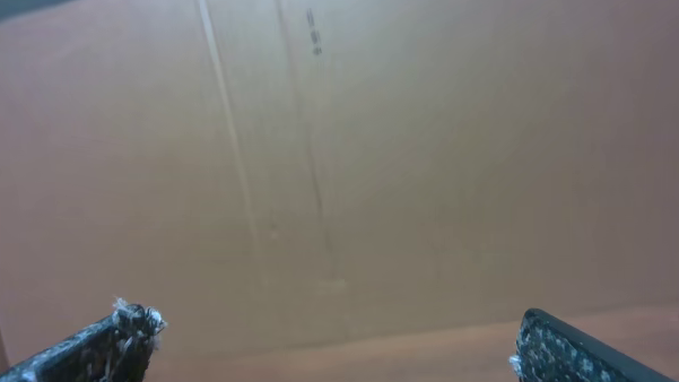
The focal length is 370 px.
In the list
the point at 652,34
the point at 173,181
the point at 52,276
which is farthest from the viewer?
the point at 52,276

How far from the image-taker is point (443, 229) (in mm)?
626

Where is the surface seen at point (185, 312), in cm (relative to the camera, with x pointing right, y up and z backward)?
(-31.2, -24.7, -74.2)

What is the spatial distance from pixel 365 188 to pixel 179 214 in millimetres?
375

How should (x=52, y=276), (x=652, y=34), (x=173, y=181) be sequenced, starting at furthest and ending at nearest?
1. (x=52, y=276)
2. (x=173, y=181)
3. (x=652, y=34)

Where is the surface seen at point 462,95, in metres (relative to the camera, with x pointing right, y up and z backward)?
(0.202, 0.157, -0.599)

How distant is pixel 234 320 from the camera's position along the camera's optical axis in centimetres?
72.1

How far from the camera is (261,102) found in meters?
0.668

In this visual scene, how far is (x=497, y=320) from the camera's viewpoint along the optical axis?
62.0 centimetres

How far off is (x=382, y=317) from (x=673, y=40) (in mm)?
624

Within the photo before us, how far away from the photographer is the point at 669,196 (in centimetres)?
55.2

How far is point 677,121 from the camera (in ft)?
1.774

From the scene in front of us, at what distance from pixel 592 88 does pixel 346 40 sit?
0.398m

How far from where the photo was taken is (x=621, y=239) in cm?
57.0

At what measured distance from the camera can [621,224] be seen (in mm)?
569

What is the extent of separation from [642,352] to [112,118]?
0.955 m

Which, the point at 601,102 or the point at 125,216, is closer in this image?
the point at 601,102

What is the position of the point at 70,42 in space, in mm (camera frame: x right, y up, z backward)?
(-544, 301, -737)

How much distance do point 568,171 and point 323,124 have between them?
408 millimetres

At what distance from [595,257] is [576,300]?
0.077 meters

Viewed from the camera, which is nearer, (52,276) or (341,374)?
(341,374)

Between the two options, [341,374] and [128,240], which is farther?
[128,240]

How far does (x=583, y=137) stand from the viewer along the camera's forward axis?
0.568 m
